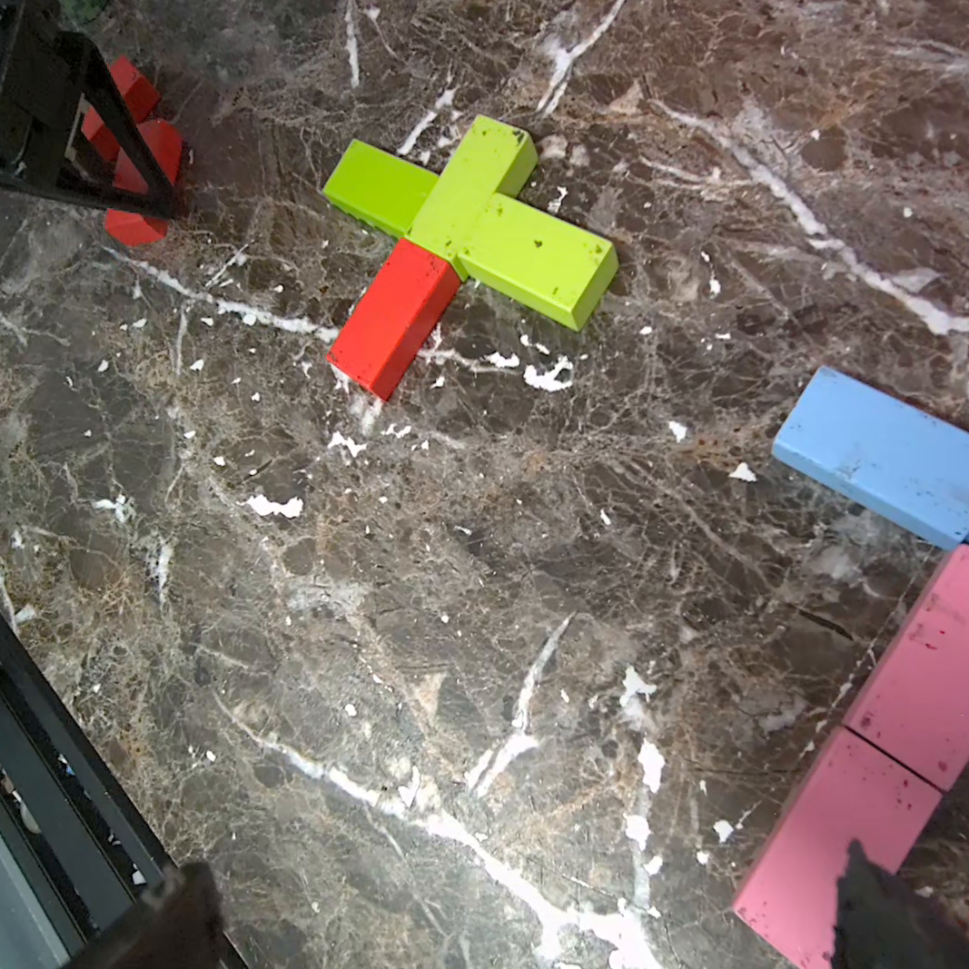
(1) If y counts upward from the bottom of the image, does min(y of the red block at (412, 291), y of the pink block at (957, 657)) equal the y of the red block at (412, 291)? Answer in JSON.
Solution: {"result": "no"}
(2) To bring the pink block at (957, 657) toward the red block at (412, 291), should the gripper drag it rightward in the image? Answer in JSON.
Solution: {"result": "no"}
(3) Sweeping the gripper from the image's left edge toward its right edge, which object does it meet first, the pink block at (957, 657) or the red block at (412, 291)? Answer in JSON.
Solution: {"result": "the red block"}
